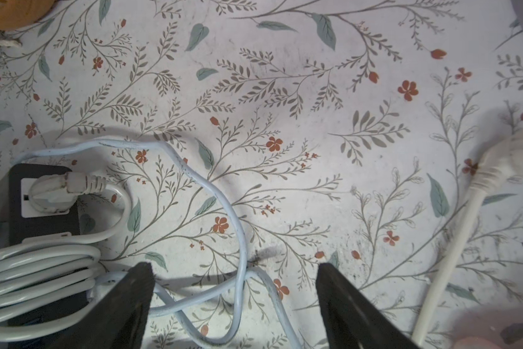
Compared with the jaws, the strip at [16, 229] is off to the left.
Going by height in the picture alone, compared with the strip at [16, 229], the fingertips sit lower.
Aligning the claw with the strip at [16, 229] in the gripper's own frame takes 181 mm to the left and 42 mm down.
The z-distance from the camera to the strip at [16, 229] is 175 mm.
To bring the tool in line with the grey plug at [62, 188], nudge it left.
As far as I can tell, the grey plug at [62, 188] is 184 mm from the camera.
